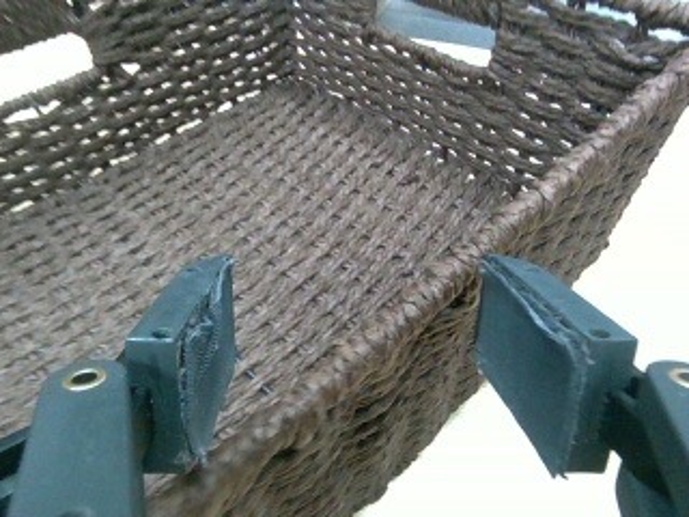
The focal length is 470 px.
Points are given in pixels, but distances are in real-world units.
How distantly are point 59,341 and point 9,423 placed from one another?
0.134 feet

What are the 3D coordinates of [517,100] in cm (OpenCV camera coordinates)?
(9.5, -8.7, 26.3)

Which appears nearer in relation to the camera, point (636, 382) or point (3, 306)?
point (636, 382)

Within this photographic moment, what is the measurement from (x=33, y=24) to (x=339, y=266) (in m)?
0.207

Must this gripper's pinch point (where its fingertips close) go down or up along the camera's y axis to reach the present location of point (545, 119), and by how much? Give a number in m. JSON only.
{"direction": "up", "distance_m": 0.081}

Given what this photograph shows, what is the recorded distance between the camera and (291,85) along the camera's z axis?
1.182 feet

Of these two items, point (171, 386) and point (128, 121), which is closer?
point (171, 386)

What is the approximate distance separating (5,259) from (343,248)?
18.9 centimetres

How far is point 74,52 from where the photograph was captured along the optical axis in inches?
16.47

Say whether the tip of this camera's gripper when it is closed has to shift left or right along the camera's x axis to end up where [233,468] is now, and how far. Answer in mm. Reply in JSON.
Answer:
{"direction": "left", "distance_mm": 20}

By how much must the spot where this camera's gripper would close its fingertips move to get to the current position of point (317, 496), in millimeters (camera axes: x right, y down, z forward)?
(-9, 51, 0)

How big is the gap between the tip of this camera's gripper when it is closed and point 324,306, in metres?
0.122

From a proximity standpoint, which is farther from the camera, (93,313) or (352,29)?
(352,29)

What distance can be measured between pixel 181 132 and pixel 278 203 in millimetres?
102

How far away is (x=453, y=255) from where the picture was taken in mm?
109

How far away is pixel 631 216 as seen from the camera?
0.954 ft

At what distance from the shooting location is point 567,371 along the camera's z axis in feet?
0.242

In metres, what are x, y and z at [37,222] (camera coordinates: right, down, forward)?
(-0.183, -0.021, 0.267)

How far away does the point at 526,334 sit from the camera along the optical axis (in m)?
0.085

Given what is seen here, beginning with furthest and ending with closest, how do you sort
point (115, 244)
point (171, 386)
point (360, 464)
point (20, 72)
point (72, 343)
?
point (20, 72), point (115, 244), point (72, 343), point (360, 464), point (171, 386)

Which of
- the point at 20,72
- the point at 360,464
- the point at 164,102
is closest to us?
the point at 360,464

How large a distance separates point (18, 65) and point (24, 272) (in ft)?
0.885

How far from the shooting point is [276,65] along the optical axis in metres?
0.353

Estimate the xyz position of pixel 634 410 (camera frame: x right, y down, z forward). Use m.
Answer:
(0.041, 0.022, 0.069)

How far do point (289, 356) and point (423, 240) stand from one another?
0.099 meters

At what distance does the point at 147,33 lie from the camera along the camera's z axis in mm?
280

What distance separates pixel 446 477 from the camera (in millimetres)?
195
